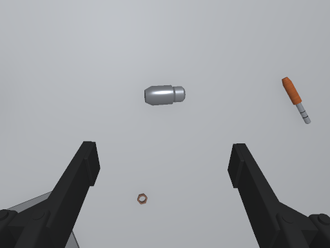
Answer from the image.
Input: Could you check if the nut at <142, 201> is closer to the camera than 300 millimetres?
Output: yes
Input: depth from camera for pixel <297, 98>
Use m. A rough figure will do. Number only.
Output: 0.27
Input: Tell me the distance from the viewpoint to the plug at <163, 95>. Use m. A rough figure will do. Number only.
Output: 0.22
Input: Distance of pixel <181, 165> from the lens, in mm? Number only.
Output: 249
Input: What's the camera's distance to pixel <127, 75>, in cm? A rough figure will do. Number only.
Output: 24
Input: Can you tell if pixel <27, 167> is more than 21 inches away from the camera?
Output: no
